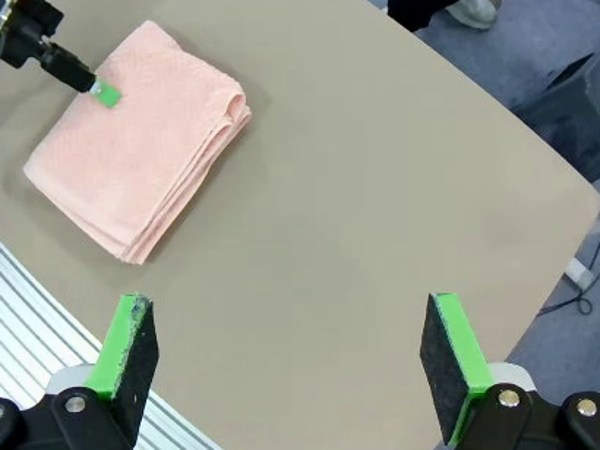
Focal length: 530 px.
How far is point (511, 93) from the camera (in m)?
1.627
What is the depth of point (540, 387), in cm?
143.1
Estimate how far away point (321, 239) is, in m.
0.672
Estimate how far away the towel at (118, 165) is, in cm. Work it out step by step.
Physical size ≈ 25.3 cm
Opposite edges: (76, 223), (197, 59)
Apparent size = √((197 - 76)² + (223 - 59)²) = 204 px
Distance from the camera = focal length × physical size / apparent size = 530 × 25.3 / 204 = 65.7 cm
